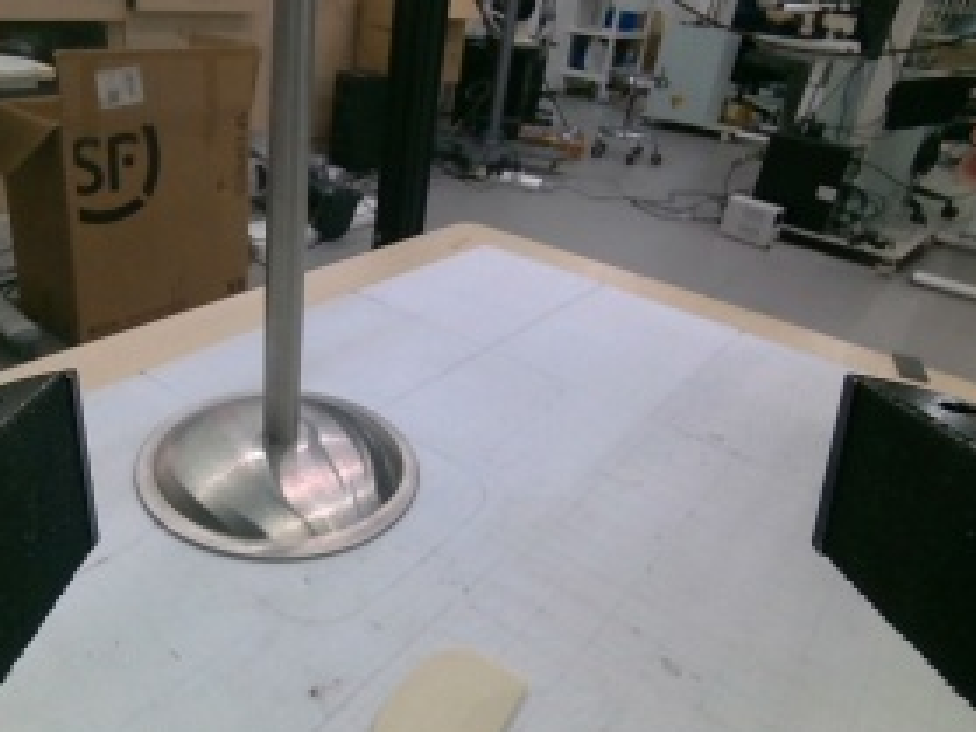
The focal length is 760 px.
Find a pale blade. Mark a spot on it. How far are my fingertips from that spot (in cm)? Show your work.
Where the fingertips would meet: at (442, 411), depth ~ 11.4 cm
Pale blade: at (442, 719), depth ~ 28.2 cm
Forward = object depth - fingertip depth = 28.2 - 11.4 = 16.8 cm
Right of the fingertips ~ 1.4 cm
Down from the fingertips ~ 12.6 cm
Distance = sqrt(forward**2 + right**2 + down**2) = sqrt(16.8**2 + 1.4**2 + 12.6**2) = 21.0 cm
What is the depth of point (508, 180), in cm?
373.3
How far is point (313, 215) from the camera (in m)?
2.765
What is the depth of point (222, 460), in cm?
39.9
